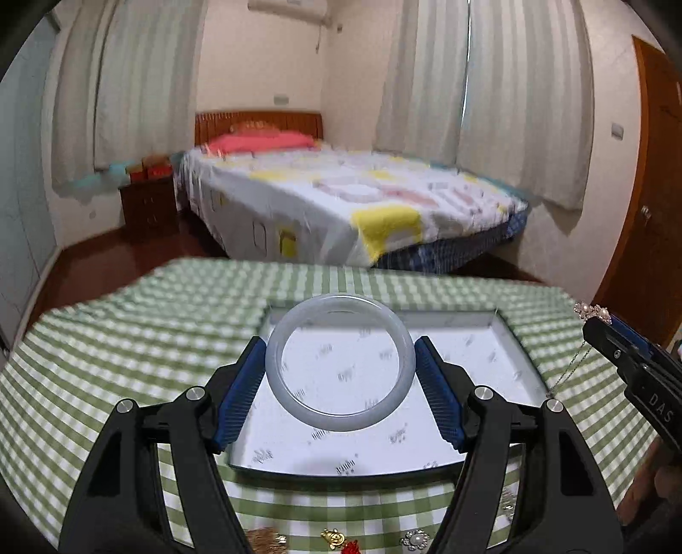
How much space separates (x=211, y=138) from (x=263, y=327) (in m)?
2.252

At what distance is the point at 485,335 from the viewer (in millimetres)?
336

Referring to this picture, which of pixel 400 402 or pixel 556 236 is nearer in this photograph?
pixel 400 402

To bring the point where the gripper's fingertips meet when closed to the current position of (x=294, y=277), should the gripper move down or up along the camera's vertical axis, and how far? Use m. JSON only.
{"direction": "up", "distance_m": 0.030}

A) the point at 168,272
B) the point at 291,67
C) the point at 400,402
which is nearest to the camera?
the point at 400,402

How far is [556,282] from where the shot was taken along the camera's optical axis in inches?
50.87

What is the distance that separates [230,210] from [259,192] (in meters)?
0.293

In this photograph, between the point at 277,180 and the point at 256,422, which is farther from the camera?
the point at 277,180

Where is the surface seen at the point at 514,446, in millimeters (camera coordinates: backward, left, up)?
(-182, -178, -177)

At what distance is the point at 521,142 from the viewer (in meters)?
1.142

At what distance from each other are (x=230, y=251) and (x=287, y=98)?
6.630 ft

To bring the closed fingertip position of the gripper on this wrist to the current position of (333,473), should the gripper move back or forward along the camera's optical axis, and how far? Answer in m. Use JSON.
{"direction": "forward", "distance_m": 0.044}

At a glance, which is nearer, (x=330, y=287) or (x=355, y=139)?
(x=330, y=287)

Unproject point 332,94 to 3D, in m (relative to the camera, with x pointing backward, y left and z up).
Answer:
(-2.292, 0.094, 1.899)

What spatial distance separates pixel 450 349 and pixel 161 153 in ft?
7.578

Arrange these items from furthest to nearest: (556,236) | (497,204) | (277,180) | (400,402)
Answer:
1. (556,236)
2. (497,204)
3. (277,180)
4. (400,402)

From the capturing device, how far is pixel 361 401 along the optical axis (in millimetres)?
244

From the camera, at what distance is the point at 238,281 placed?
1.456ft

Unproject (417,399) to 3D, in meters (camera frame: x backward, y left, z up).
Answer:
(-0.248, -0.080, -0.131)

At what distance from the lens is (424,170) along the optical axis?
1.397 meters

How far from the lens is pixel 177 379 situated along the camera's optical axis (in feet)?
0.770

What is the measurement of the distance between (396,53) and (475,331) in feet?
7.185

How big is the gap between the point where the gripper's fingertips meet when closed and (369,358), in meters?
0.181

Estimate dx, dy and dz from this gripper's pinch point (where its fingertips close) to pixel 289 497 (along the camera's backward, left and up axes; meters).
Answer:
(-0.021, 0.042, -0.145)

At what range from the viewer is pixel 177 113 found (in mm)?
1515

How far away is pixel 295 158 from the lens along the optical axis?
1.406 meters

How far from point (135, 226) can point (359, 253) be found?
1.904m
